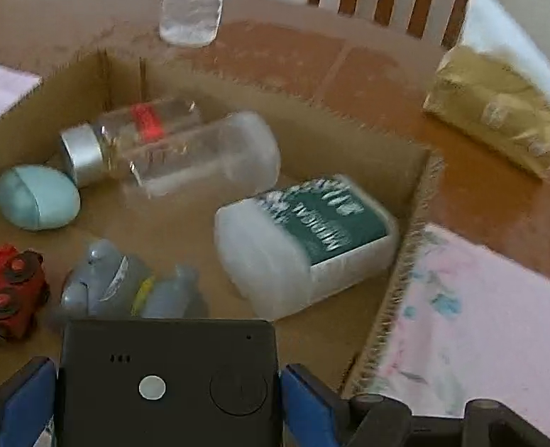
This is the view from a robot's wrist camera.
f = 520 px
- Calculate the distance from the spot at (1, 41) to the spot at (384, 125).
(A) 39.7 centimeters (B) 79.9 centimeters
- A
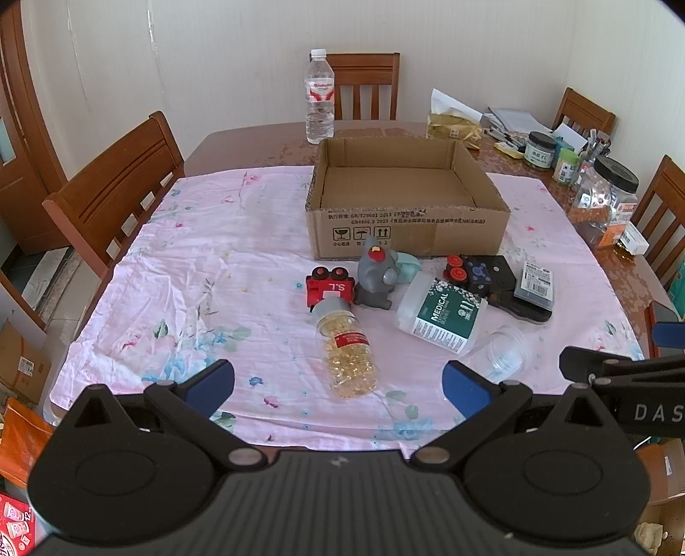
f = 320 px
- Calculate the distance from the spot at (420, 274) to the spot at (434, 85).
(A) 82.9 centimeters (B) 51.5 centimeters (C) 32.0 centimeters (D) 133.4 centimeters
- D
